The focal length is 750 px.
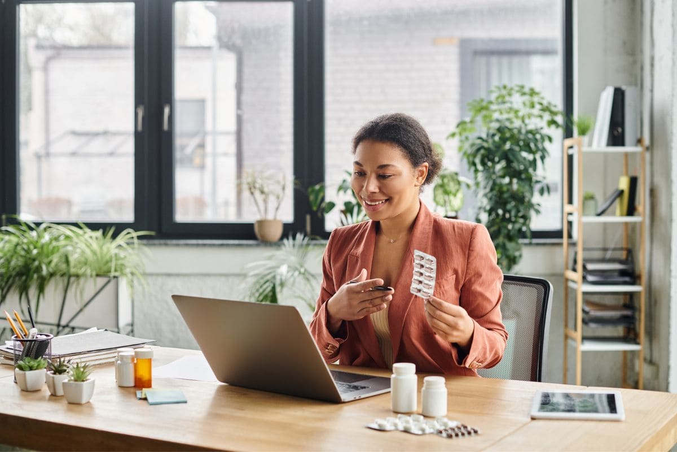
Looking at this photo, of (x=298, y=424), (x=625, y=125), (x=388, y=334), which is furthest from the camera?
(x=625, y=125)

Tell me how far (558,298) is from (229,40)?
231 cm

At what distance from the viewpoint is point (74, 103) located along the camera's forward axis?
433 cm

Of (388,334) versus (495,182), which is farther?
(495,182)

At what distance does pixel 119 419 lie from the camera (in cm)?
137

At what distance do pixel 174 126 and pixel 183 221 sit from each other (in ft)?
1.76

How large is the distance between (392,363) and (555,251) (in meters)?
2.31

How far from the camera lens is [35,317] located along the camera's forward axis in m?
3.64

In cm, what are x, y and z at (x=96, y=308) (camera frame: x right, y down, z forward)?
(-116, 39, 361)

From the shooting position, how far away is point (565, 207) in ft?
12.6

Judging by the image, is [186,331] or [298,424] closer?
[298,424]

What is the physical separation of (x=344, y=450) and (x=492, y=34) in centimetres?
343

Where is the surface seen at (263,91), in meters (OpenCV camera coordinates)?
(-0.43, -0.76, 4.24)

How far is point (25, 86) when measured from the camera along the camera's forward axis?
14.3ft

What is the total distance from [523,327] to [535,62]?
2.51 m

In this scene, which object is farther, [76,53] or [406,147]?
[76,53]

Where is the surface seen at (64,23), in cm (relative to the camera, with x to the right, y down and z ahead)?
(-157, -116, 431)

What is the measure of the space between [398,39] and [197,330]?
297cm

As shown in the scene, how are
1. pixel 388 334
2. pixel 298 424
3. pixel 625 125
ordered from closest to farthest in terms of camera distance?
pixel 298 424, pixel 388 334, pixel 625 125

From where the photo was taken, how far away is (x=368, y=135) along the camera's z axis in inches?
81.0

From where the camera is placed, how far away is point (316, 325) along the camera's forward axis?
195 centimetres

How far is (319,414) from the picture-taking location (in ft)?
4.54

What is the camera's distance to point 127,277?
371cm
